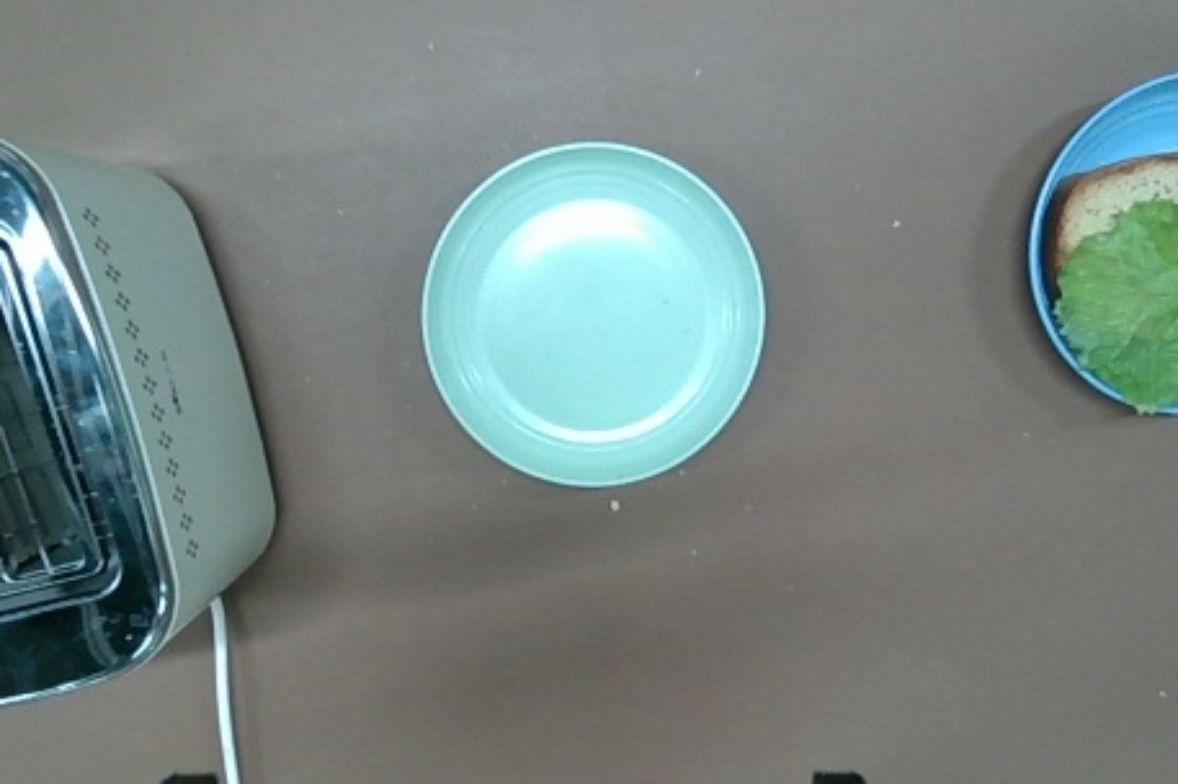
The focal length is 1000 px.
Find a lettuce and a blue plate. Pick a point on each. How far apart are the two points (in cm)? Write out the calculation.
Lettuce: pixel (1161, 300), depth ~ 56.3 cm
Blue plate: pixel (594, 290), depth ~ 59.1 cm
Offset across the image ~ 32.2 cm
Depth offset = 59.1 - 56.3 = 2.8 cm
Total distance = sqrt(offset across the image**2 + depth offset**2) = sqrt(32.2**2 + 2.8**2) = 32.3 cm
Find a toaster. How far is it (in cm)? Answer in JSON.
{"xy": [39, 282], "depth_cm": 41.7}
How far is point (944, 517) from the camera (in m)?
0.626
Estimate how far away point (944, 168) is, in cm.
59.4
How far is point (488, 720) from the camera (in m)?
0.641
